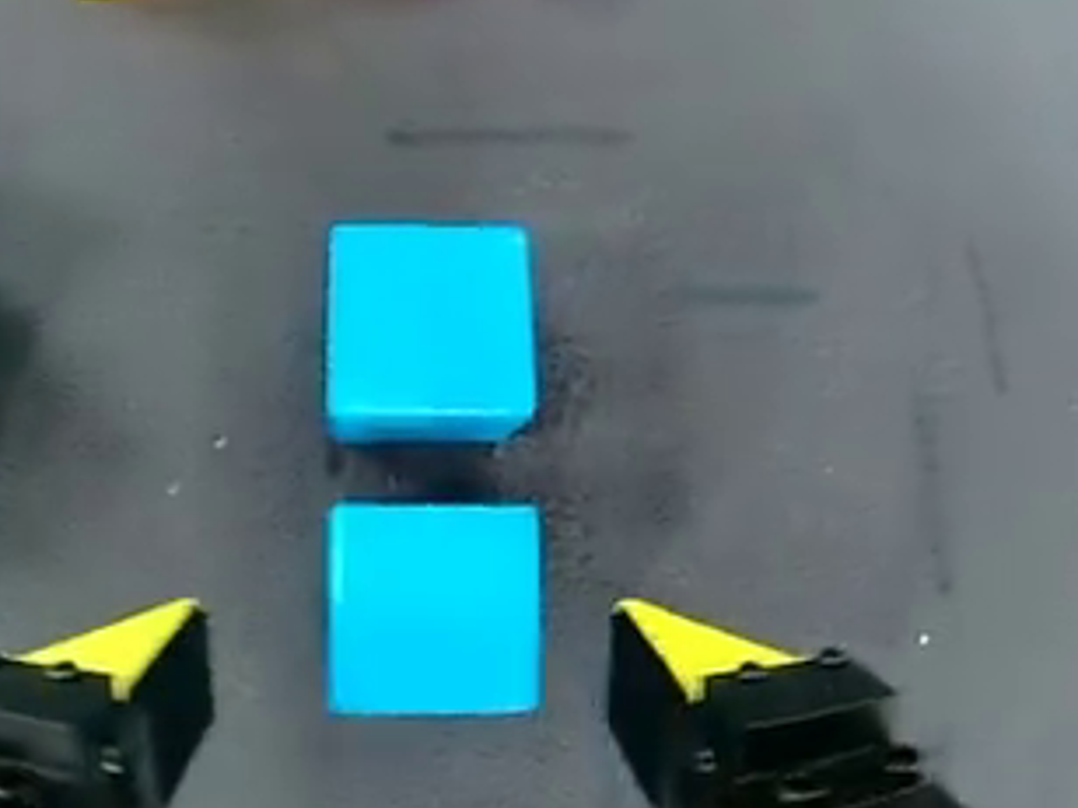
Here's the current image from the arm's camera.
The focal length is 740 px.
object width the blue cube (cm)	3.0
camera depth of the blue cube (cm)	9.8
